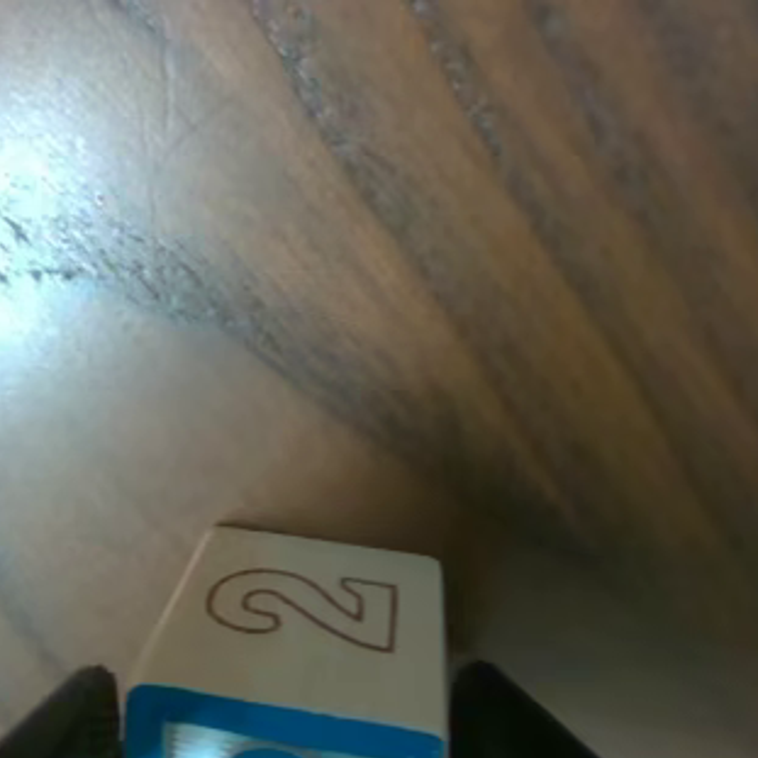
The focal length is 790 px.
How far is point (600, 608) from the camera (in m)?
0.096
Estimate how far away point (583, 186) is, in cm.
7.9
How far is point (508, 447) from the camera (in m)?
0.090
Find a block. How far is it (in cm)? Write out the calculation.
Location: (286, 698)
Edge pixels: (128, 701), (445, 706)
Span in pixels = sqrt((445 - 128)^2 + (706 - 701)^2) = 317 px
True span ≈ 2.9 cm
Distance = focal length * true span / span in pixels = 790 * 2.9 / 317 = 7.2 cm
